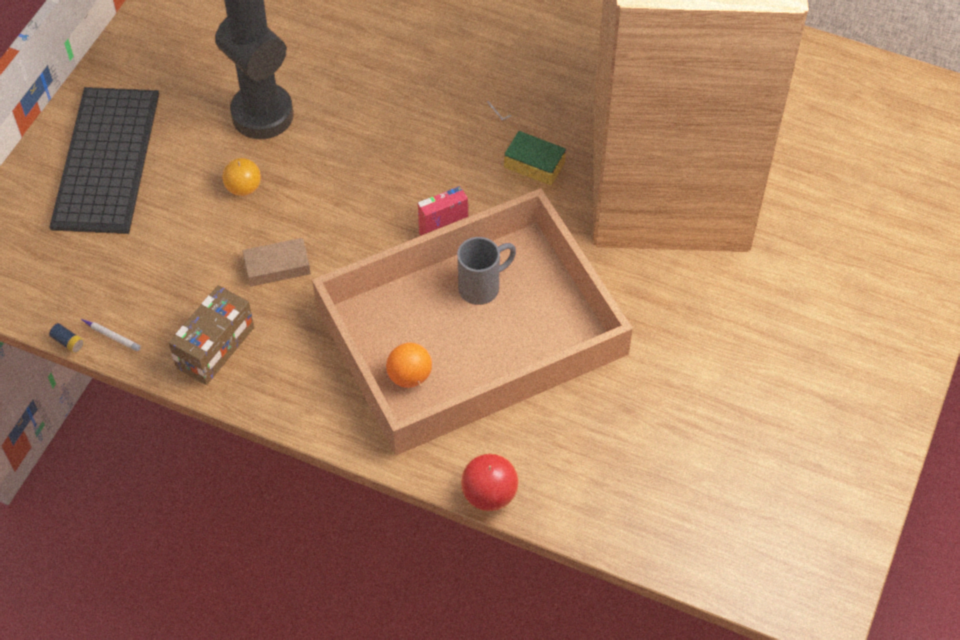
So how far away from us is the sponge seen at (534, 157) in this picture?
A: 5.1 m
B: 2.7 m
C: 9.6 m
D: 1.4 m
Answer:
B
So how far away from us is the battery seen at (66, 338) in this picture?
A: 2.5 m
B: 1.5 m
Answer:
A
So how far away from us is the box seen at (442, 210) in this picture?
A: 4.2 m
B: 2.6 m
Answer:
B
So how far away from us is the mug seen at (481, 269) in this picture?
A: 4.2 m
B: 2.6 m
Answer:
B
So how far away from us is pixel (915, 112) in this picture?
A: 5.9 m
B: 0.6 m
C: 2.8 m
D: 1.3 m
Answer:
C
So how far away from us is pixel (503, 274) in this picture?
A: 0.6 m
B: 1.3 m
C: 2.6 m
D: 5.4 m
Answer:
C
